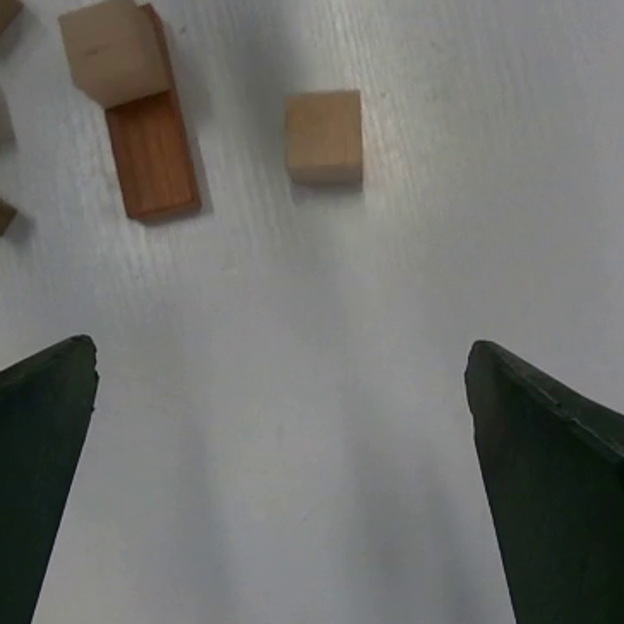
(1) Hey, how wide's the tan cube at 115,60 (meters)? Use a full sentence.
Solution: A grasp on the tan cube at 115,60 requires a jaw opening of about 0.036 m.
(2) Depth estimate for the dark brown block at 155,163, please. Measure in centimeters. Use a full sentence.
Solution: The camera sees the dark brown block at 155,163 at a depth of 27.9 cm.
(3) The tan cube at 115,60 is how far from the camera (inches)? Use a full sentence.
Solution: Measured from the camera, the tan cube at 115,60 is 10.0 in away.
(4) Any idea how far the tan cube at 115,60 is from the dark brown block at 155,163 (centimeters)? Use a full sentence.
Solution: Measured point to point, the tan cube at 115,60 and the dark brown block at 155,163 are 4.4 cm apart.
